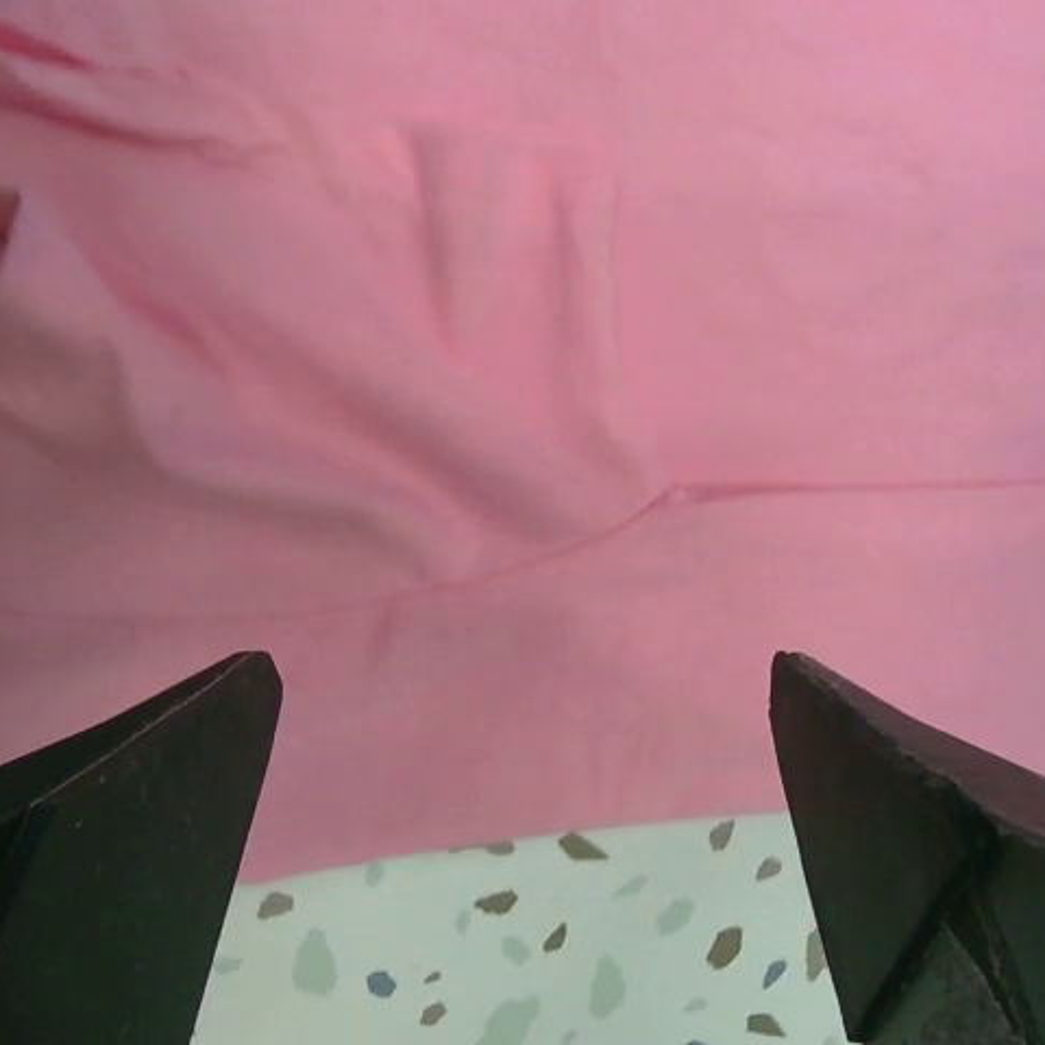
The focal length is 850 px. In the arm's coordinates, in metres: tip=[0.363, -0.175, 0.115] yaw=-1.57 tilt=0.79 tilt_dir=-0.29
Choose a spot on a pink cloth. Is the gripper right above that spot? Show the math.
Pink cloth: pixel (521, 364)
Going straight down, the gripper lands at: (432, 581)
Gap right in the picture ≈ 0.026 m
Gap up in the picture ≈ 0.064 m
Picture right, in the arm's axes = (cos(yaw), sin(yaw)) = (cos(-1.57), sin(-1.57)) = (0.001, -1.000)
Picture up, in the arm's axes = (-sin(yaw), cos(yaw)) = (1.000, 0.001)
Move = gap right × picture right + gap up × picture up = 0.026 × (0.001, -1.000) + 0.064 × (1.000, 0.001) = (0.064, -0.026) m
New position = tip + move = (0.363, -0.175) + (0.064, -0.026) = (0.427, -0.201) m
Length of the move = √(0.064² + (-0.026)²) = 0.069 m
Lined up (within 0.02 m)? 0.069 ≥ 0.02, so no
